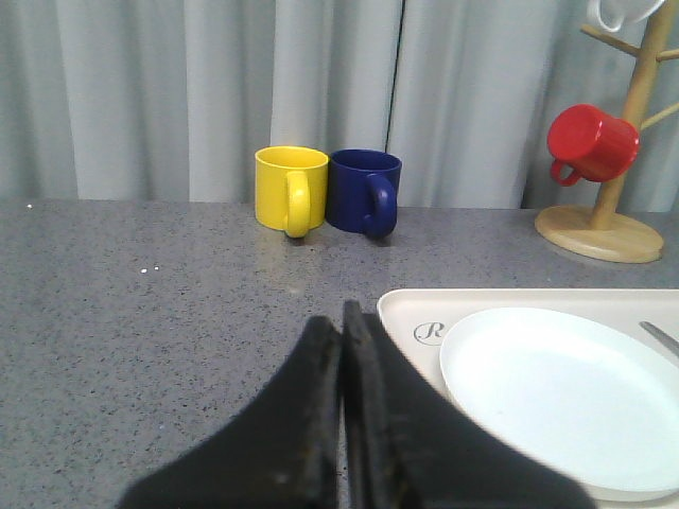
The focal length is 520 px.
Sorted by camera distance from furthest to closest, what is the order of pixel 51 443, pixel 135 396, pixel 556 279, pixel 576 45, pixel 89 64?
pixel 576 45 → pixel 89 64 → pixel 556 279 → pixel 135 396 → pixel 51 443

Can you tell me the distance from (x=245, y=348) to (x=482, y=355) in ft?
0.624

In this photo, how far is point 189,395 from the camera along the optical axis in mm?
363

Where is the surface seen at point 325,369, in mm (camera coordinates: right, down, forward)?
(-3, 25, 92)

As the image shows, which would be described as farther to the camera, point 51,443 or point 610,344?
point 610,344

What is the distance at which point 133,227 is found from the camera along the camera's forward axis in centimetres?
60.3

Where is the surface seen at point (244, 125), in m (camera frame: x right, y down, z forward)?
(-0.123, -0.134, 0.665)

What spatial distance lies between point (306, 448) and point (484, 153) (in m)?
0.677

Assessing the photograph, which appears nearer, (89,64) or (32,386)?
(32,386)

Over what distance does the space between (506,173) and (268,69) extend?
345 millimetres

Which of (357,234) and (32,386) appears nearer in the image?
(32,386)

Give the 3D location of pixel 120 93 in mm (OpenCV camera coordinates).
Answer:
(-263, -164, 626)

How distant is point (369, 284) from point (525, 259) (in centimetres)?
19.7

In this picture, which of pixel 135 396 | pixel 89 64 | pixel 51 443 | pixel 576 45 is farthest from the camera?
pixel 576 45

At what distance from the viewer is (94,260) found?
527 millimetres

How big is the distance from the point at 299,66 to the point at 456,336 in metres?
0.372

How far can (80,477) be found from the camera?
0.299 metres

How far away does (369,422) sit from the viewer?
0.085 metres

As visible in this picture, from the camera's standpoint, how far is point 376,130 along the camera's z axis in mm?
669

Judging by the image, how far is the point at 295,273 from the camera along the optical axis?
529mm

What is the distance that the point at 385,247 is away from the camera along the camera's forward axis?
0.600 meters

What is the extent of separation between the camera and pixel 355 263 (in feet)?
1.829

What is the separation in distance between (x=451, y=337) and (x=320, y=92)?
1.197 ft
